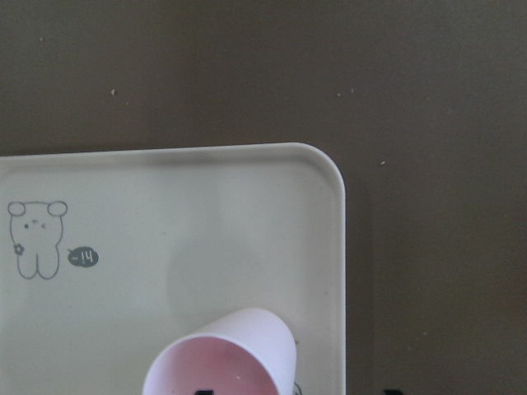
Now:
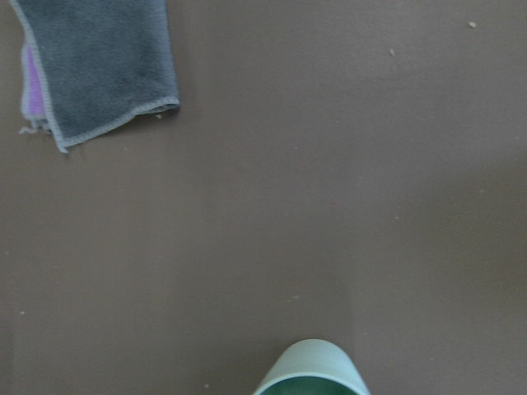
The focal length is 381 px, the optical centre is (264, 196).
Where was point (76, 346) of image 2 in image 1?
[463, 198]
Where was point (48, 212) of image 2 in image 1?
[409, 32]
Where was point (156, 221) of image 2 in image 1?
out of view
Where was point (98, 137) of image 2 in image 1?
out of view
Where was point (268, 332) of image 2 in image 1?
out of view
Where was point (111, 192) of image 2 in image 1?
out of view
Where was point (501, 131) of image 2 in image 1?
out of view
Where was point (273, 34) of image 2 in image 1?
out of view
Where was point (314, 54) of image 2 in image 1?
out of view
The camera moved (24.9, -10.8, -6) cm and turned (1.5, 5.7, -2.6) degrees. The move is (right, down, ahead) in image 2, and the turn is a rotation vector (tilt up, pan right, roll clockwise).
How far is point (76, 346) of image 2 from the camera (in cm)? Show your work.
Match in image 1: (463, 198)
Lens distortion: small
Without the rotation = (463, 198) rotated by (-1.5, -5.7, 2.6) degrees = (417, 215)
Parallax in x = 417 − 76 = 341 px
Pixels from centre = 417 − 264 = 153 px
Depth = (focal length × move right − pixels from centre × move ahead) ÷ parallax = (381 × 24.9 − 153 × (-6)) ÷ 341 = (9486.9 − (-918)) ÷ 341 = 10404.9 ÷ 341 = 30.5 cm
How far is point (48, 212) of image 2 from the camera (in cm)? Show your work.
Match in image 1: (409, 32)
Lens distortion: small
Without the rotation = (409, 32) rotated by (-1.5, -5.7, 2.6) degrees = (372, 54)
Parallax in x = 372 − 48 = 324 px
Pixels from centre = 372 − 264 = 108 px
Depth = (focal length × move right − pixels from centre × move ahead) ÷ parallax = (381 × 24.9 − 108 × (-6)) ÷ 324 = (9486.9 − (-648)) ÷ 324 = 10134.9 ÷ 324 = 31.3 cm
